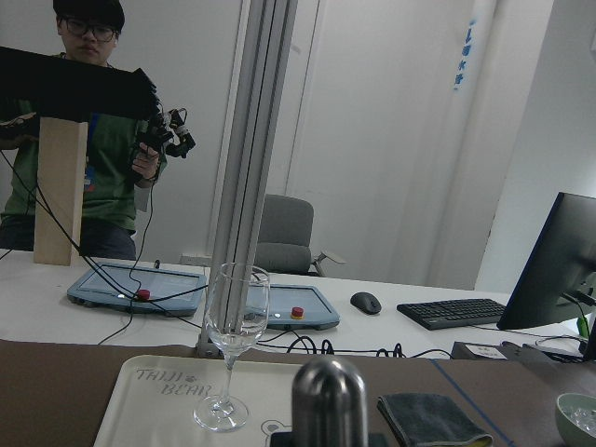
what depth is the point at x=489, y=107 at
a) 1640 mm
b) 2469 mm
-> b)
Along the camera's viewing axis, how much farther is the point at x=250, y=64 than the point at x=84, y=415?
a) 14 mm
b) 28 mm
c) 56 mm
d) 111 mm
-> d)
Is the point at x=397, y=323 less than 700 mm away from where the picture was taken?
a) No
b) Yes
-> a)
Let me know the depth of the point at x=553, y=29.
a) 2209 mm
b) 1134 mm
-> a)
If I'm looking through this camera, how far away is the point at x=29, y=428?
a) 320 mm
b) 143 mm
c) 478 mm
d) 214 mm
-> c)
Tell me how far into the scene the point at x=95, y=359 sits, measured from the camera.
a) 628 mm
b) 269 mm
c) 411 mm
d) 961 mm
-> a)
